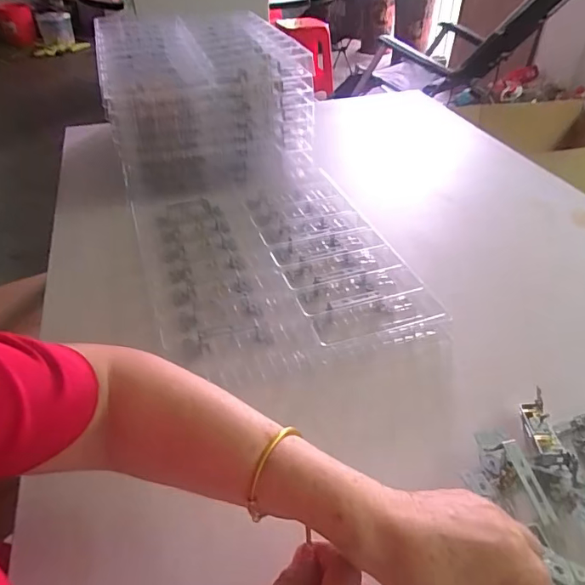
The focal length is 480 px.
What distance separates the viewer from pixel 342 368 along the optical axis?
1.775ft

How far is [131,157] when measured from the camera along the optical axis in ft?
2.645

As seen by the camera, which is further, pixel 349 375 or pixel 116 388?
pixel 349 375

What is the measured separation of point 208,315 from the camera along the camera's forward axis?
59.5cm

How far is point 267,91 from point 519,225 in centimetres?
48.7

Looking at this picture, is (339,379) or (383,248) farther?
(383,248)

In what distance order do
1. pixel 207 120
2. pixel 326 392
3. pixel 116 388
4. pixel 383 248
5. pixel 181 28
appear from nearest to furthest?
pixel 116 388, pixel 326 392, pixel 383 248, pixel 207 120, pixel 181 28

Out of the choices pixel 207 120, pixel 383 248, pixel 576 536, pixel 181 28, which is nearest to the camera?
pixel 576 536

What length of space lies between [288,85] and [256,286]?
38.9 cm

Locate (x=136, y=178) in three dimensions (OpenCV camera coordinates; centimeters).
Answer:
(-27.4, -20.1, 84.1)

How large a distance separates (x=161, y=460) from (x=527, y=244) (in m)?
0.687

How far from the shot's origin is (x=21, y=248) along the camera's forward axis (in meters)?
2.127

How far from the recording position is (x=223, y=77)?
785 mm

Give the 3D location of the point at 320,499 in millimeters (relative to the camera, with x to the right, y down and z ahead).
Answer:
(18, 132, 305)

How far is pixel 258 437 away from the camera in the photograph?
331 millimetres

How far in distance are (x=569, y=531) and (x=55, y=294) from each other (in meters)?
0.636

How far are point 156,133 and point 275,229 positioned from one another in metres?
0.253

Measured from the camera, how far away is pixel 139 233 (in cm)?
74.9

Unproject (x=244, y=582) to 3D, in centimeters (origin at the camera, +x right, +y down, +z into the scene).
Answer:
(-3.7, 22.2, 36.8)

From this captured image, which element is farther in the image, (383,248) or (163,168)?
(163,168)

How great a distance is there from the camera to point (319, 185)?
2.787 ft

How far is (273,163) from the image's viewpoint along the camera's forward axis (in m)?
0.884

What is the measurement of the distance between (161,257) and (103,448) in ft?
1.321
